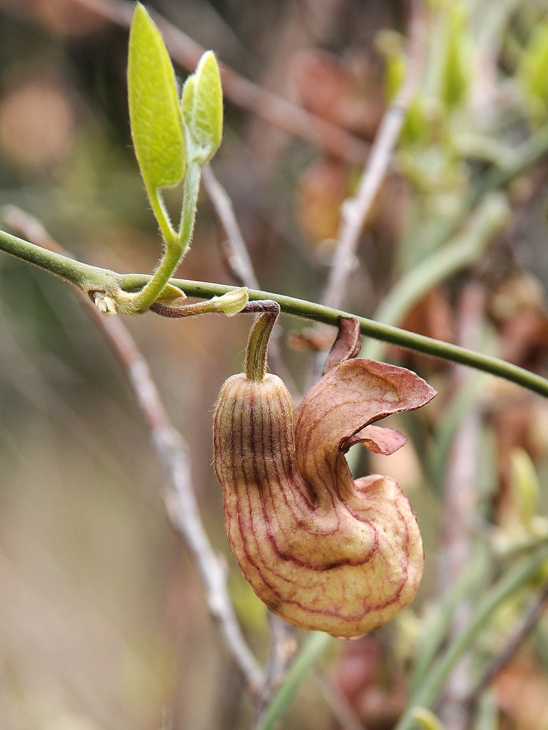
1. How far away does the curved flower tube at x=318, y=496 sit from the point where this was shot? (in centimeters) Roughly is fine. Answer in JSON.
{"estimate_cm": 14}
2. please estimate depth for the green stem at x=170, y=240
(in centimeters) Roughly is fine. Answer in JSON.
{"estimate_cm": 12}
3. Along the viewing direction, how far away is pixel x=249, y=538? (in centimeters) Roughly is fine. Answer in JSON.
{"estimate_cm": 14}
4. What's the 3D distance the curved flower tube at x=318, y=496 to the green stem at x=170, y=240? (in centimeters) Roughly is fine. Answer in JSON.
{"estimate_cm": 4}
